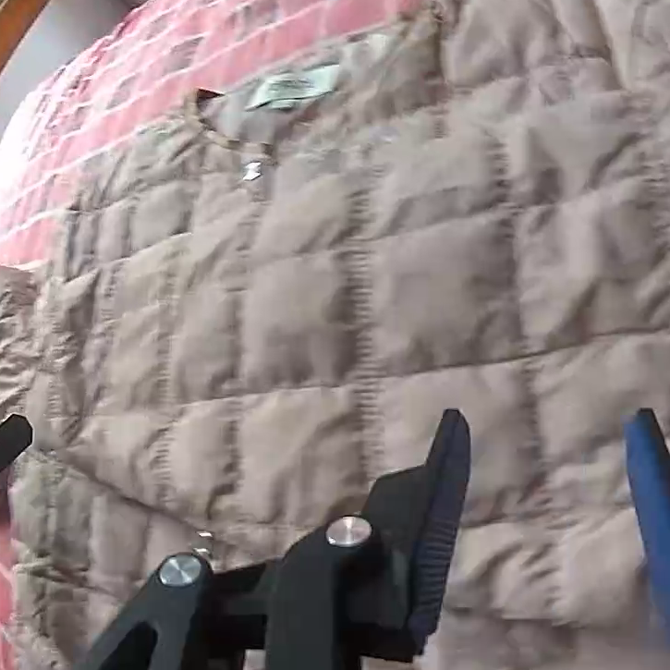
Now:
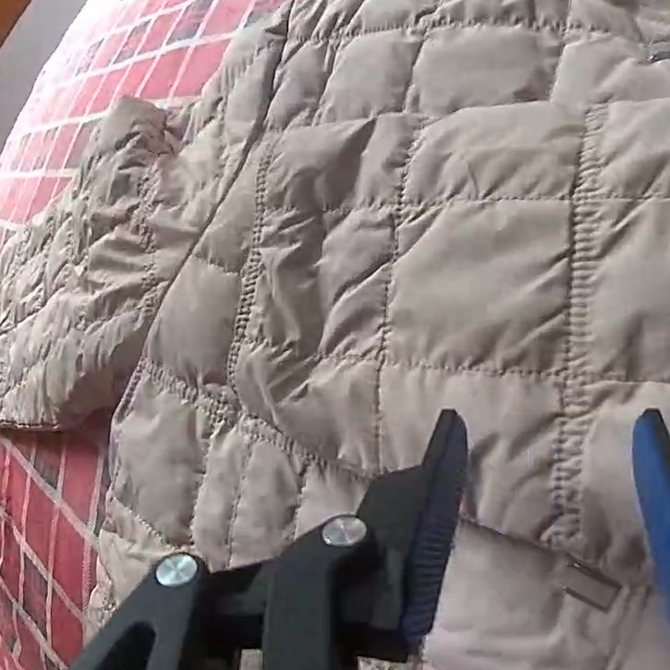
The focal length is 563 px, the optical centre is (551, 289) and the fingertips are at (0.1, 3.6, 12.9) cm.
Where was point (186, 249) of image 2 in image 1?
[36, 368]
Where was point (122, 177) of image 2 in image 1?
[1, 325]
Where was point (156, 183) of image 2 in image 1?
[19, 326]
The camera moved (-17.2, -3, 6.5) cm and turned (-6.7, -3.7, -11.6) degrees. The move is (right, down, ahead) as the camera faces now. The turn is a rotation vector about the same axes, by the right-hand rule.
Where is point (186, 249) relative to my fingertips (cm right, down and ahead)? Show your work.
In image 1: (36, 368)
Lens distortion: too large to triangulate
Estimated depth ≈ 21.4 cm
Right of the camera ≈ -16.4 cm
Down from the camera ≈ -1.8 cm
From the fingertips = (right, down, depth) - fingertips = (-16.4, -1.8, 21.4) - (0.1, 3.6, 12.9) = (-16.5, -5.4, 8.5) cm
Between the fingers? no
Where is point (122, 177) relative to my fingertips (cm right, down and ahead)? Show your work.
In image 1: (1, 325)
Lens distortion: too large to triangulate
Estimated depth ≈ 23.2 cm
Right of the camera ≈ -22.9 cm
Down from the camera ≈ -6.0 cm
From the fingertips = (right, down, depth) - fingertips = (-22.9, -6.0, 23.2) - (0.1, 3.6, 12.9) = (-23.0, -9.6, 10.3) cm
Between the fingers? no
